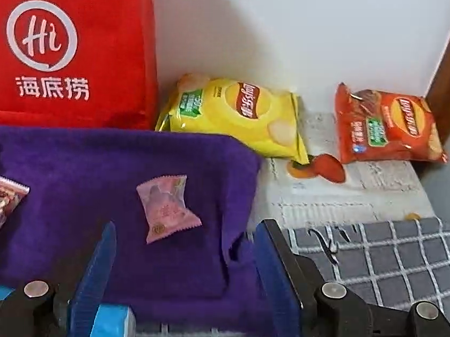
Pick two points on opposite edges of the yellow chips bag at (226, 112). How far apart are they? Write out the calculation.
Actual size ≈ 17.4 cm
Endpoints: (167, 100), (300, 129)
Size in pixels = √((300 − 167)² + (129 − 100)²) = 136 px
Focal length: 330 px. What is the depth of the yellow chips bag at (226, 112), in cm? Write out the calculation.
Distance from the camera = focal length × actual size / size in pixels = 330 × 17.4 / 136 = 42.2 cm
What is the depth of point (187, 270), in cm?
28.2
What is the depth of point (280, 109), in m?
0.420
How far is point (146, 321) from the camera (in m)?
0.243
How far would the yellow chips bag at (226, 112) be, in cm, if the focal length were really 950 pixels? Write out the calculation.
Distance from the camera = focal length × actual size / size in pixels = 950 × 17.4 / 136 = 121.5 cm
